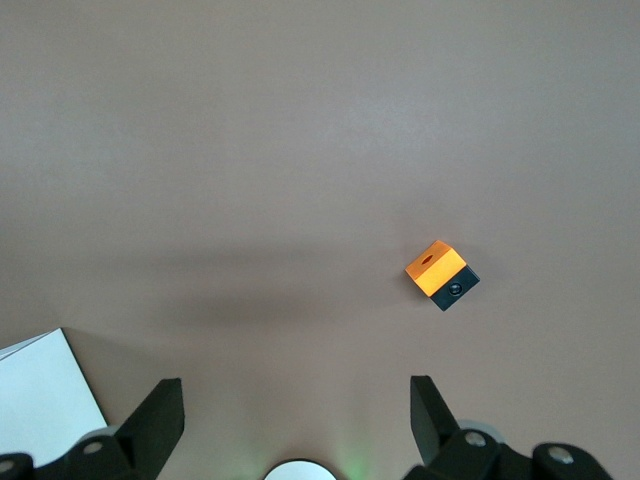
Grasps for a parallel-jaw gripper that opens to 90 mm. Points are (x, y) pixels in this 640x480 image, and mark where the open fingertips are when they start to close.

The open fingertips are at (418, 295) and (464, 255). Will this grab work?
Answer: Yes

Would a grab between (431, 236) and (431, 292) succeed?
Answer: No

